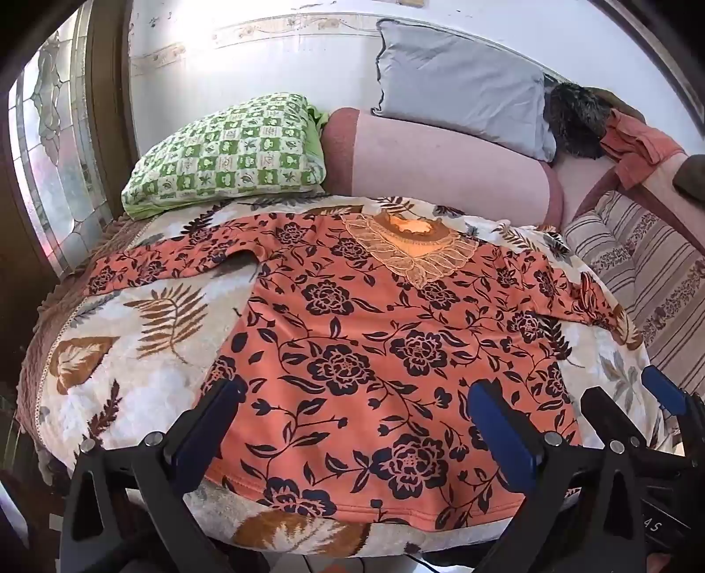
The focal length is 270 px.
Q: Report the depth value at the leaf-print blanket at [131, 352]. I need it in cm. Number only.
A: 28.4
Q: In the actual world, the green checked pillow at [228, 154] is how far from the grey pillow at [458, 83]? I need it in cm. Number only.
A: 70.1
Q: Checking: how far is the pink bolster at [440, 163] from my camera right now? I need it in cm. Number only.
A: 64.4
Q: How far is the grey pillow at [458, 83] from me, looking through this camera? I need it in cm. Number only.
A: 58.2
